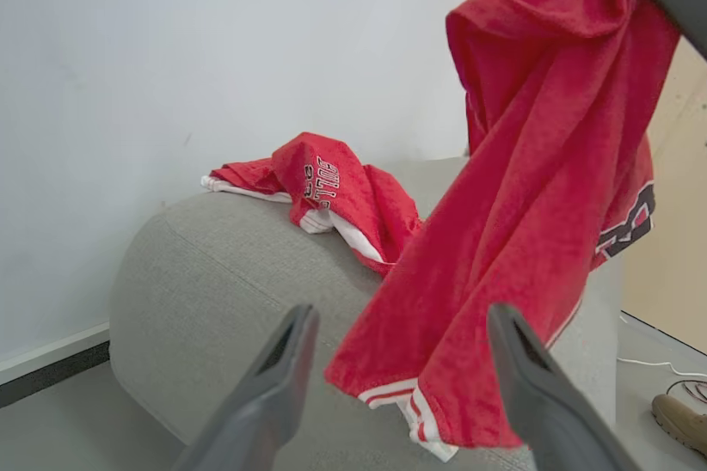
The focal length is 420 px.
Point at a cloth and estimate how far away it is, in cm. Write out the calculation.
Position in the image: (345, 197)
Edge pixels: (299, 226), (341, 142)
Apparent span = √((341 − 299)² + (226 − 142)²) = 94 px
Physical span ≈ 10.6 cm
Depth = focal length × physical span ÷ apparent span = 420 × 10.6 ÷ 94 = 47.4 cm
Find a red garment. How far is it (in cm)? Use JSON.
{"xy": [563, 42], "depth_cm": 20.8}
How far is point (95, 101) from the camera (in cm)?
45.6
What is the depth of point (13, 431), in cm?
51.7
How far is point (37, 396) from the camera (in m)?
0.566
